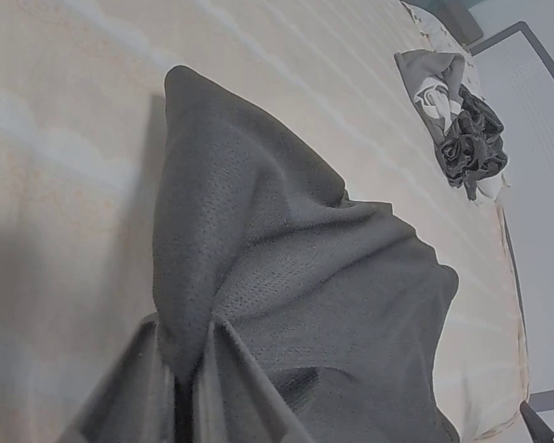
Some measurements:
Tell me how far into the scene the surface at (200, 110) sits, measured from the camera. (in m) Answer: About 0.12 m.
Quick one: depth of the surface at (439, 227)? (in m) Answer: About 0.48 m.
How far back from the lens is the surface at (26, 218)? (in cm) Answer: About 9 cm.
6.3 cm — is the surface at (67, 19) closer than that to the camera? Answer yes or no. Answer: No.
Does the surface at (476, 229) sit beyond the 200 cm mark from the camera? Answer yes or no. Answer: No.
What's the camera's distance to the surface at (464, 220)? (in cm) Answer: About 66 cm.
